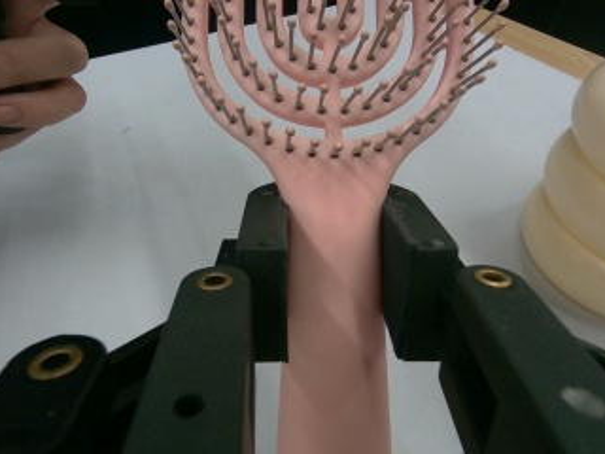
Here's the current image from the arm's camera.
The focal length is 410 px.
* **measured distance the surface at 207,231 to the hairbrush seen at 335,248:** 7 in
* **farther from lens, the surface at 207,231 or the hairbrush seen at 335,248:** the surface at 207,231
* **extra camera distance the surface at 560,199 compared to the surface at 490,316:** 5 in
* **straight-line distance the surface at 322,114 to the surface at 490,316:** 2 in
